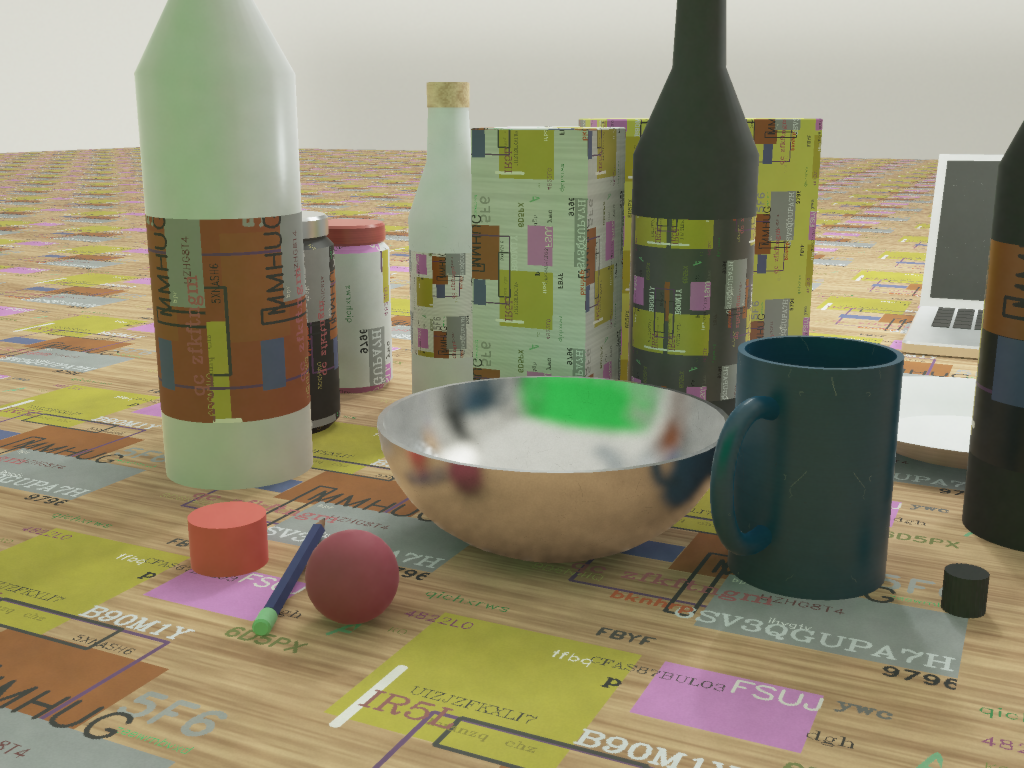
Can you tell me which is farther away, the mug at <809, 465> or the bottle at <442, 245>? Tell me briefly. The bottle, I'd say.
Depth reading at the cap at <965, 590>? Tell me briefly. Around 0.475 meters.
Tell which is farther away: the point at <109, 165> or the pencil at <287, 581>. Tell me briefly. Probably the point at <109, 165>.
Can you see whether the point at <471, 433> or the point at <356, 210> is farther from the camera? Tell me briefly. It would be the point at <356, 210>.
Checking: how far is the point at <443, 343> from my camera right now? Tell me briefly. 0.790 meters from the camera.
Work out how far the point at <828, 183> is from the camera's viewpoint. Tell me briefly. The camera is 3.234 meters from the point at <828, 183>.
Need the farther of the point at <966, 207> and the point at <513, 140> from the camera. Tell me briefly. the point at <966, 207>
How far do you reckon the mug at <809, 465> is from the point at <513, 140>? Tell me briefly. Around 0.265 meters, point to point.
